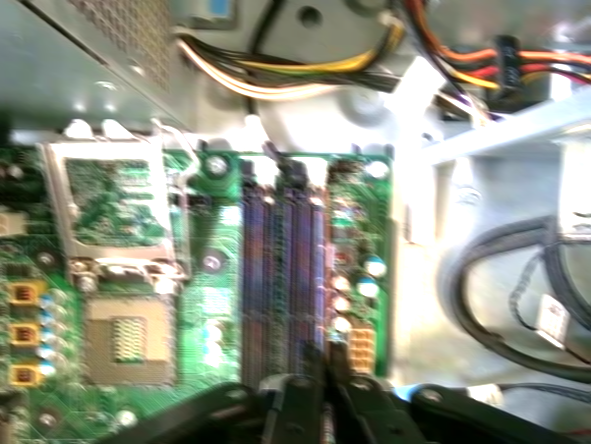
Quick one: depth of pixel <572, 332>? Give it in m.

0.195 meters

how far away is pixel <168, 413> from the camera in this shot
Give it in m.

0.093 meters

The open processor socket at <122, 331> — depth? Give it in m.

0.181 meters

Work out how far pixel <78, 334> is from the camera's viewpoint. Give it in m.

0.181 meters

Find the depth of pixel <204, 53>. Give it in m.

0.165 meters

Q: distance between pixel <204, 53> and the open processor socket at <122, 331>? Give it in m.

0.127 meters

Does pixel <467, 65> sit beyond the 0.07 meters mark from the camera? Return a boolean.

true

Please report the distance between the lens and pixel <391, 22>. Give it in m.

0.161 meters

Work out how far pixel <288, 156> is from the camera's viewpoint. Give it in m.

0.183 meters

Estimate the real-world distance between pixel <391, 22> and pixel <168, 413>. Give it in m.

0.158 meters

